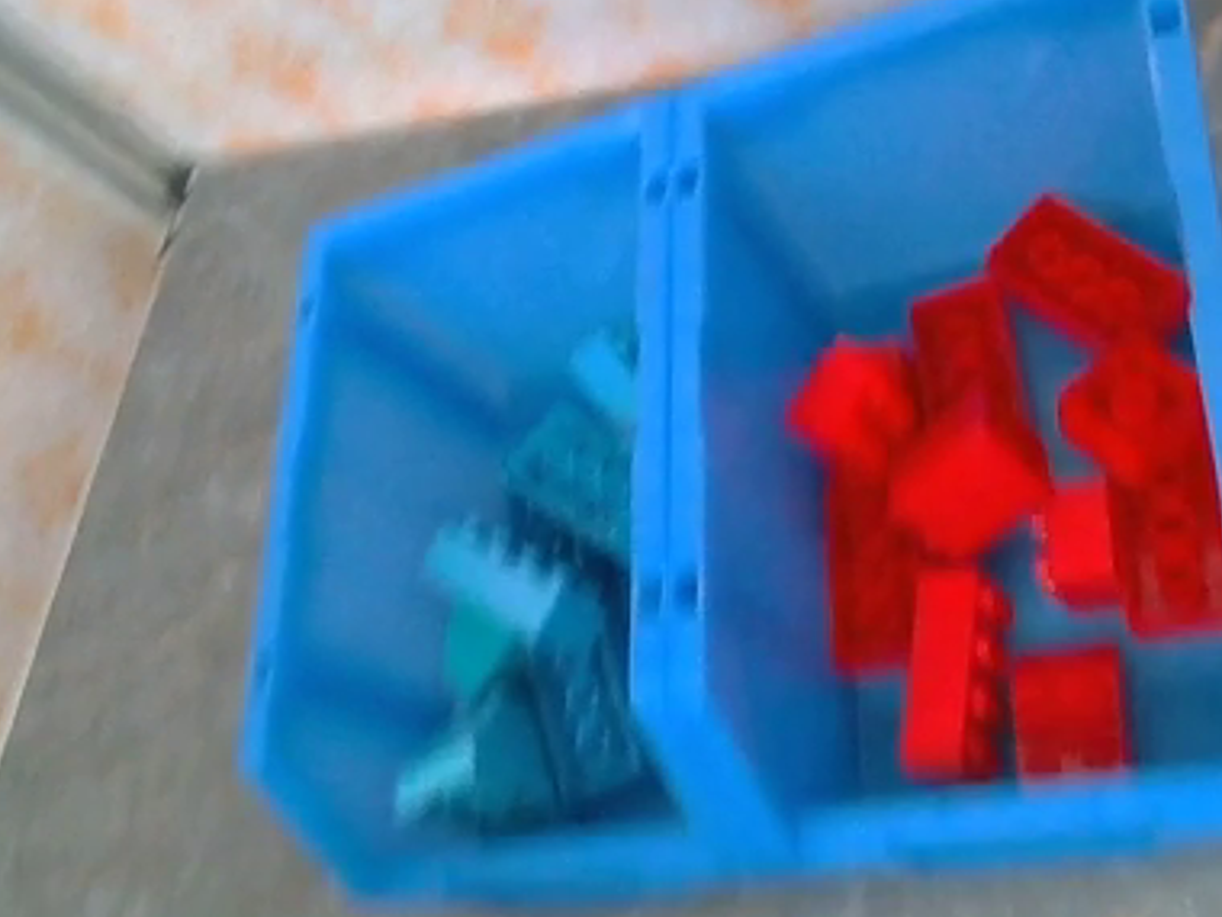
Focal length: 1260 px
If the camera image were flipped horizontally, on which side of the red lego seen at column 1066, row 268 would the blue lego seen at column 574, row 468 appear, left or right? right
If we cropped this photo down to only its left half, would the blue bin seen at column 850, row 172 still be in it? no
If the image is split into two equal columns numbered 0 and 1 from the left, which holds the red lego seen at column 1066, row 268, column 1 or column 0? column 1
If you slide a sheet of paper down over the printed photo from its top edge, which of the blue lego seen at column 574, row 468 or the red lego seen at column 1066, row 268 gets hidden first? the red lego
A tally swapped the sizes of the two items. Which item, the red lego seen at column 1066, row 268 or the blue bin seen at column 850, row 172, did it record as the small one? the blue bin
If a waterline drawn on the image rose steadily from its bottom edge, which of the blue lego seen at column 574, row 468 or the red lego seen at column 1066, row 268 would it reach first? the blue lego
